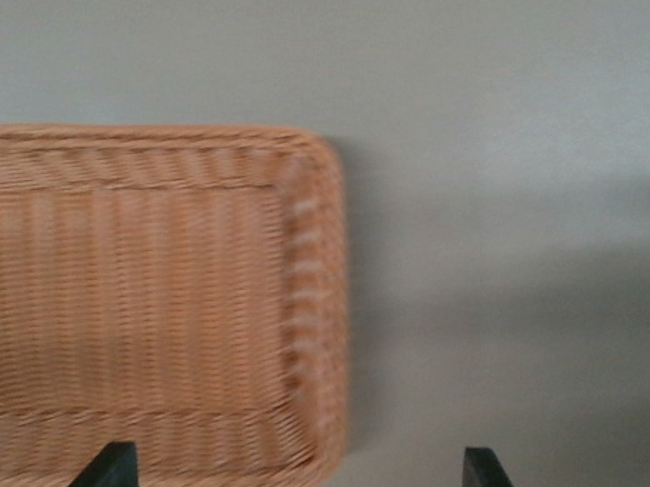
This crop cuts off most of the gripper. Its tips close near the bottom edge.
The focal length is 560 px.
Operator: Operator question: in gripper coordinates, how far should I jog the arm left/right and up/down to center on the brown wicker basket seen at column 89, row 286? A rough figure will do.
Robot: left: 0.17 m, then up: 0.03 m
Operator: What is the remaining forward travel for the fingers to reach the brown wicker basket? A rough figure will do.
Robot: approx. 0.25 m
